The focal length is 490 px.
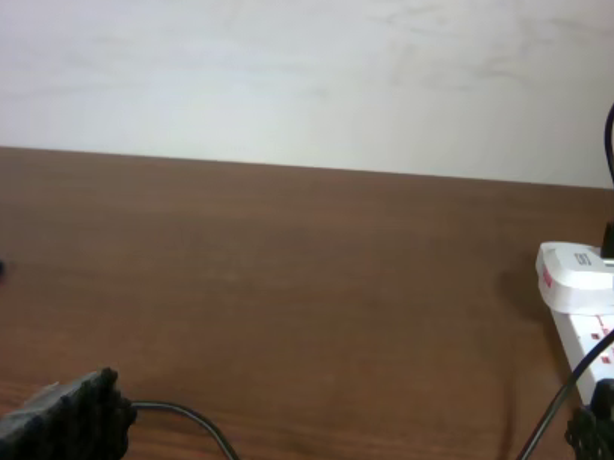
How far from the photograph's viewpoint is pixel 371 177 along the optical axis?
60.9 cm

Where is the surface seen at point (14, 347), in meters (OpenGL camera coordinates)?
(-0.201, -0.081, -0.362)

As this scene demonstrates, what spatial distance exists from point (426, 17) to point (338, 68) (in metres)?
0.114

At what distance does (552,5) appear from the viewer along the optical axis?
493 mm

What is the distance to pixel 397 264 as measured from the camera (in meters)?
0.443

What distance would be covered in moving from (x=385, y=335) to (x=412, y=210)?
8.11 inches

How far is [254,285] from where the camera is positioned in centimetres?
41.8

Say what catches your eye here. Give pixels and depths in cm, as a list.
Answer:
- white adapter (589, 272): 32.5 cm

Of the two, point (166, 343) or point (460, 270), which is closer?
point (166, 343)

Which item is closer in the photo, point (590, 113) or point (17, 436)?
point (17, 436)

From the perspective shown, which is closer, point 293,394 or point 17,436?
point 17,436

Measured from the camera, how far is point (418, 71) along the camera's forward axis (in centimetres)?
55.3

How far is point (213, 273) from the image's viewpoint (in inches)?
17.11

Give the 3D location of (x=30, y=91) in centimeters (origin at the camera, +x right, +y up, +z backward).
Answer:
(-35.0, 17.8, -65.9)

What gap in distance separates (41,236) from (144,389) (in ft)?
0.816

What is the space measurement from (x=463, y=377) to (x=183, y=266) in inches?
10.11

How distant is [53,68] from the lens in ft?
2.092

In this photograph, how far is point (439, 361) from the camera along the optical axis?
1.101ft
